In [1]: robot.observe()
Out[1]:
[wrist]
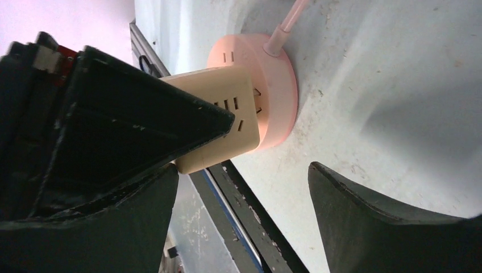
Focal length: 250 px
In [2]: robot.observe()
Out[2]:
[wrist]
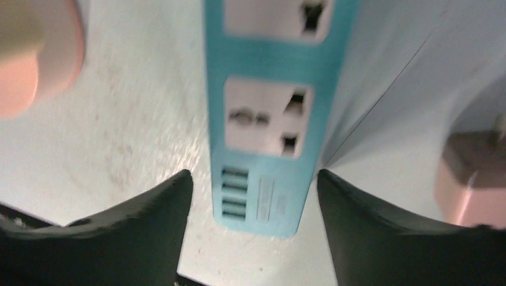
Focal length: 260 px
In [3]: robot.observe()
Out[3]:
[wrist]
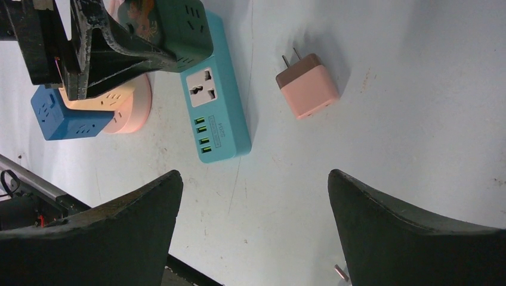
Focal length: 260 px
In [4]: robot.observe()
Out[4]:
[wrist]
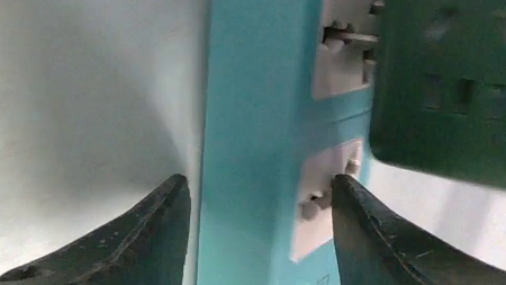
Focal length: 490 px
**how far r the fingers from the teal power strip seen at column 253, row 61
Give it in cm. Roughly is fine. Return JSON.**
{"result_cm": 4}

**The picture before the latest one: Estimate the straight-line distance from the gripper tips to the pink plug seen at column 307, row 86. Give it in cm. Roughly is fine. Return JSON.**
{"result_cm": 11}

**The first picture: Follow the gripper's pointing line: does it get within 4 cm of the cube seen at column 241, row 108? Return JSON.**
{"result": true}

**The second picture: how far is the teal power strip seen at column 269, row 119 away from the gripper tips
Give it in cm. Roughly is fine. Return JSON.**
{"result_cm": 5}

